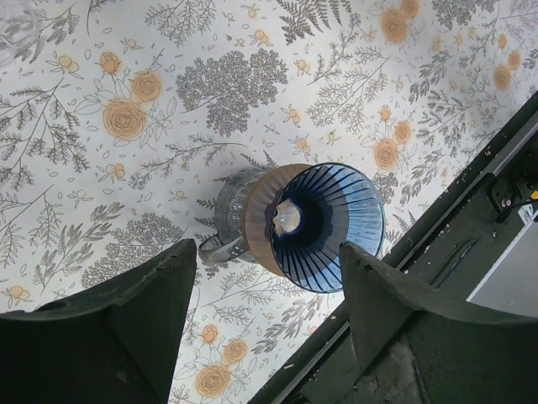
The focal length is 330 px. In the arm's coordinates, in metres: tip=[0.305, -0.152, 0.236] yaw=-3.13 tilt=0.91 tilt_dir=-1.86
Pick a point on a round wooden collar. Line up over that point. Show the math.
Round wooden collar: pixel (262, 197)
Spot straight below the gripper: (195, 220)
Gap right in the picture ≈ 0.037 m
Gap up in the picture ≈ 0.025 m
Picture right, in the arm's axes = (cos(yaw), sin(yaw)) = (cos(-3.13), sin(-3.13)) = (-1.000, -0.012)
Picture up, in the arm's axes = (-sin(yaw), cos(yaw)) = (0.012, -1.000)
Move = gap right · picture right + gap up · picture up = 0.037 · (-1.000, -0.012) + 0.025 · (0.012, -1.000) = (-0.037, -0.025) m
Target = tip + move = (0.305, -0.152) + (-0.037, -0.025) = (0.268, -0.177) m
Length of the move = √((-0.037)² + (-0.025)²) = 0.045 m
Lined up to begin with (within 0.02 m)? 0.045 ≥ 0.02, so no
